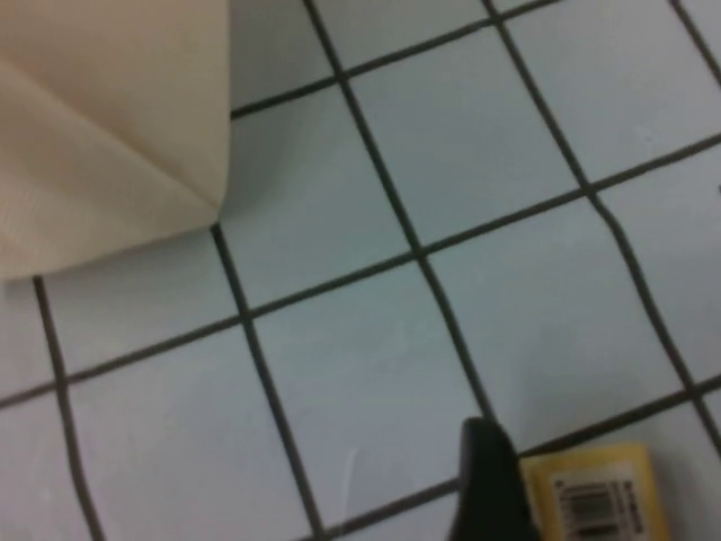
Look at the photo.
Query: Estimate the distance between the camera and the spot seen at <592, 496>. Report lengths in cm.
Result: The camera is 15 cm from the spot seen at <592, 496>.
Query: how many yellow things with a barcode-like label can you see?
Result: There is one, at the bottom edge of the view.
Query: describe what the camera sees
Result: A white tiled surface with dark grout lines, a cream-coloured fabric-like item at the upper left, and a dark blurry shape next to a yellow object with a striped label at the bottom.
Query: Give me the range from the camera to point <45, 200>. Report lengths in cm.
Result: Close to 13 cm.
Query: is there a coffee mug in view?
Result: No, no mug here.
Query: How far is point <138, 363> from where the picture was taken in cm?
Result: The depth is 16 cm.
